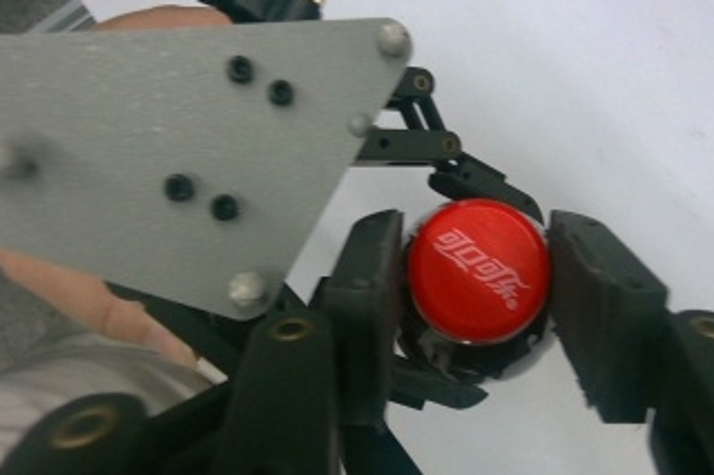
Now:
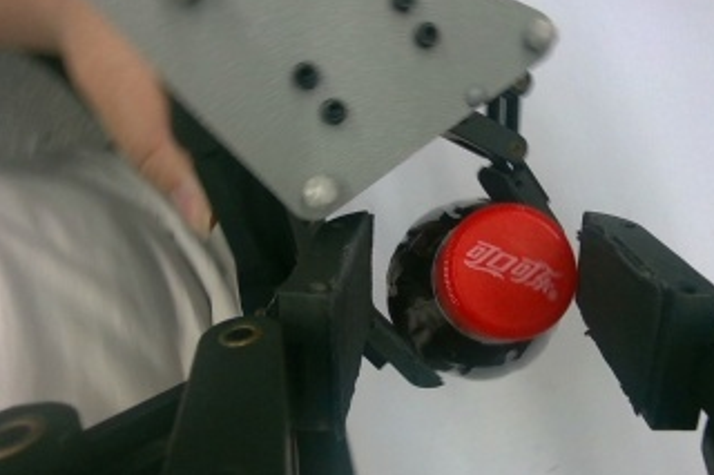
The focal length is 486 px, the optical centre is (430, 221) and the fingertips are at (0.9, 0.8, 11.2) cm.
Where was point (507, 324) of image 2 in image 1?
[489, 324]
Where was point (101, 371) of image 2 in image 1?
out of view
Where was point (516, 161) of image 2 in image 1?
[456, 156]
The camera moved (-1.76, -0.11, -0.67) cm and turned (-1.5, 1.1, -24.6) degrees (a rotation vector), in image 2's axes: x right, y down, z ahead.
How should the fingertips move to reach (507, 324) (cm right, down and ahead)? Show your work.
Same point in image 1: (489, 324)
Lens distortion: small
Without the rotation = (489, 324) rotated by (1.5, -1.1, 24.6) degrees = (434, 324)
Disparity in x = 434 − 507 = -73 px
Pixels from centre = 434 − 430 = 4 px
Depth = (focal length × move right − pixels from centre × move ahead) ÷ disparity = (486 × (-1.76) − 4 × (-0.67)) ÷ (-73) = (-855.36 − (-2.68)) ÷ (-73) = -852.68 ÷ (-73) = 11.7 cm
Right of the camera = (x − centre x) × depth ÷ focal length = (507 − 430) × 11.7 ÷ 486 = 1.9 cm
Down from the camera = (y − centre y) × depth ÷ focal length = (324 − 221) × 11.7 ÷ 486 = 2.5 cm
From the fingertips = (right, down, depth) − fingertips = (1.9, 2.5, 11.7) − (0.9, 0.8, 11.2) = (1.0, 1.7, 0.5) cm
Between the fingers? maybe
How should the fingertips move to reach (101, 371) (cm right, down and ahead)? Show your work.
Same point in image 1: out of view, so can't triangulate
Estimated depth ≈ 25.9 cm
Right of the camera ≈ -17.7 cm
Down from the camera ≈ 8.1 cm
From the fingertips = (right, down, depth) − fingertips = (-17.7, 8.1, 25.9) − (0.9, 0.8, 11.2) = (-18.6, 7.3, 14.7) cm
Between the fingers? no
